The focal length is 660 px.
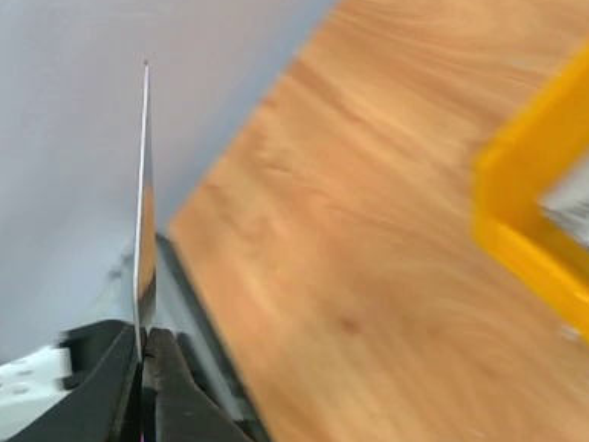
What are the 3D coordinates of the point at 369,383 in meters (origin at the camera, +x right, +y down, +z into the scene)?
(0.055, 0.125, 0.518)

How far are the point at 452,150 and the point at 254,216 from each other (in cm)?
23.0

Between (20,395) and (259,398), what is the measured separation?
21.0 cm

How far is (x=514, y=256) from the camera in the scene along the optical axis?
0.442m

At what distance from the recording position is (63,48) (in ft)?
2.345

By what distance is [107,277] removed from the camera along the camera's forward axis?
0.880 metres

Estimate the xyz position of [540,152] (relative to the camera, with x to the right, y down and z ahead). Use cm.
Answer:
(15.0, -4.2, 44.6)

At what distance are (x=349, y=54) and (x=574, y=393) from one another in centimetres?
43.0

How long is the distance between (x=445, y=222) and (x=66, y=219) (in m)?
0.490

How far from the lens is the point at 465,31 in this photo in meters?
0.620

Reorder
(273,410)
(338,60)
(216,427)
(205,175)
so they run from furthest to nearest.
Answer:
(205,175) > (338,60) > (273,410) > (216,427)

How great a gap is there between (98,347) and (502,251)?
1.059 ft

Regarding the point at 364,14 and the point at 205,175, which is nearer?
the point at 364,14

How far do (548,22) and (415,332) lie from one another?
0.868ft

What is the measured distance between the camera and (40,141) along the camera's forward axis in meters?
0.752

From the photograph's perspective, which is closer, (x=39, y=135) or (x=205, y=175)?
(x=39, y=135)

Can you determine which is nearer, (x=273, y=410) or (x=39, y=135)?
(x=273, y=410)

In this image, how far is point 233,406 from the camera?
0.607 m

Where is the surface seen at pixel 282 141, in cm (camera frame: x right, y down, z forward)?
(-1.7, -8.7, 74.0)

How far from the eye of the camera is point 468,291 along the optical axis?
19.58 inches

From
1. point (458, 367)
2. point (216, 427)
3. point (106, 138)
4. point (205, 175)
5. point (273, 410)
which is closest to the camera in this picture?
point (216, 427)

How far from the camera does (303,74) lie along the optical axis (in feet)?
2.529

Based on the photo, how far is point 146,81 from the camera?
75.1 cm
